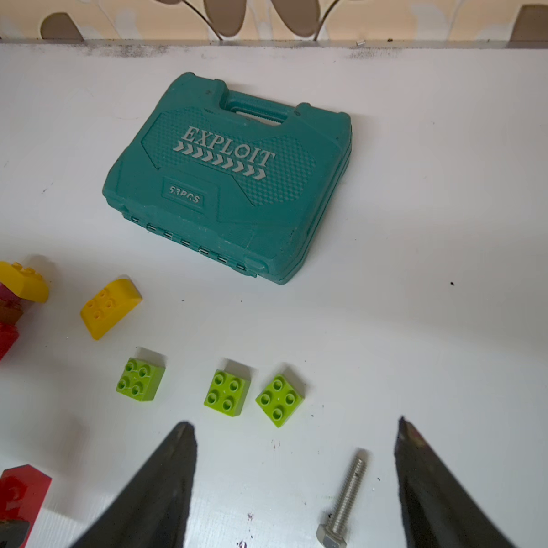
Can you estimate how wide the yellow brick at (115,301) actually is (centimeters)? Looks like 3.6 cm.
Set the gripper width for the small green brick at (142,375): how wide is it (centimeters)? Probably around 3.8 cm.
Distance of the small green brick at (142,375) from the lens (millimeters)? Its depth is about 307 mm.
